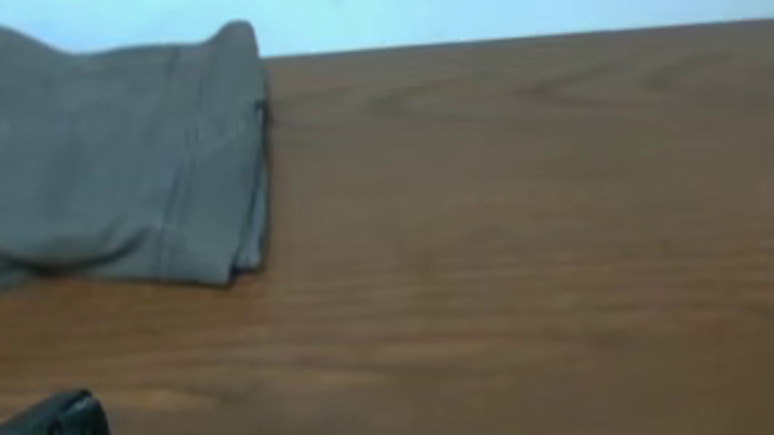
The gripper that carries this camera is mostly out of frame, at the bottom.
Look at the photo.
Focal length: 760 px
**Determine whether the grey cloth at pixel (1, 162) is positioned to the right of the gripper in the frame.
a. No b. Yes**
a. No

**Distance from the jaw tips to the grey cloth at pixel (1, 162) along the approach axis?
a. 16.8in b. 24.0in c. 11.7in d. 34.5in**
c. 11.7in

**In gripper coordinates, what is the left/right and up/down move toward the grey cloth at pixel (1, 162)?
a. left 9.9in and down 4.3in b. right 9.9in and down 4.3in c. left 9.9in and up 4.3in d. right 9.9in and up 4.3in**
a. left 9.9in and down 4.3in

